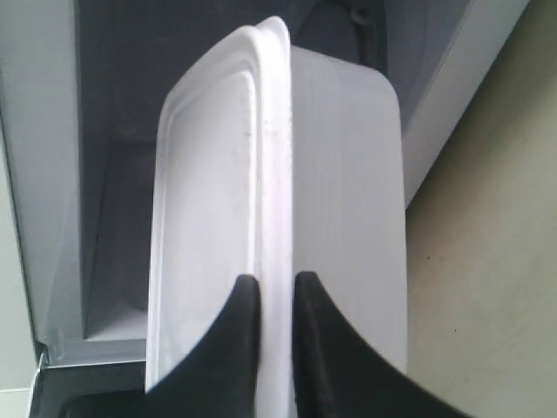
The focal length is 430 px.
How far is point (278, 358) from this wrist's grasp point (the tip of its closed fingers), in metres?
0.018

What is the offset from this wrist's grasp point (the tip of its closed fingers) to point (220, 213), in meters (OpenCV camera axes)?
(-0.020, -0.023, 0.038)

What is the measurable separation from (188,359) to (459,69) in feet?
0.727

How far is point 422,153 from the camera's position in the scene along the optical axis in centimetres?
27.2

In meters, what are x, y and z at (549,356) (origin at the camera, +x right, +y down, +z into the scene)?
(0.138, 0.084, 0.218)

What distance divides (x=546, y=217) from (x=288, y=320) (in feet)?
0.591

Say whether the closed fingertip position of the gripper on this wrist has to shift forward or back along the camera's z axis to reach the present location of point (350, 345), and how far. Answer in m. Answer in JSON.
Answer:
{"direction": "back", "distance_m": 0.040}

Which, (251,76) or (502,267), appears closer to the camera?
(251,76)

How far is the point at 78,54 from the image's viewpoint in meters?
0.185

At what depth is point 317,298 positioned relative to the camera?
0.099 meters

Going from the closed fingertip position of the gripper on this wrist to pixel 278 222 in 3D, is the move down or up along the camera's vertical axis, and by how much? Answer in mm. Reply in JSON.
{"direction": "up", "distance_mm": 23}

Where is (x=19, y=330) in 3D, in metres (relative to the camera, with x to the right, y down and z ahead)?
(-0.170, 0.093, 0.286)

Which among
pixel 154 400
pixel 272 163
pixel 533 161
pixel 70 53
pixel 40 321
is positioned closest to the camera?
pixel 154 400

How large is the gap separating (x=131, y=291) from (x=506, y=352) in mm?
275

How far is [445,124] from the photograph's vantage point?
26.2 centimetres

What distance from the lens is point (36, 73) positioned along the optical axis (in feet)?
0.590

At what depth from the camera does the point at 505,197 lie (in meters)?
0.250

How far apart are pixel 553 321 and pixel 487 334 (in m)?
0.047

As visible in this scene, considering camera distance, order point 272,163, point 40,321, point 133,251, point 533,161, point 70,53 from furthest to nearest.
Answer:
point 133,251
point 40,321
point 533,161
point 70,53
point 272,163

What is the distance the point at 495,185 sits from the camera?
0.257 m

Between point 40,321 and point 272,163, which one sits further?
point 40,321

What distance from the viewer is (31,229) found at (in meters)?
0.235

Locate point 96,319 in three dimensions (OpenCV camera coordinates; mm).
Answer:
(-134, 96, 321)

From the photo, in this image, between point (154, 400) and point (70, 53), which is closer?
point (154, 400)

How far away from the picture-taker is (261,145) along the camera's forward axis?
12.5cm

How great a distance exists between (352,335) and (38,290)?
0.808 feet

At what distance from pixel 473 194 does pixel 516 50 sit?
0.087m
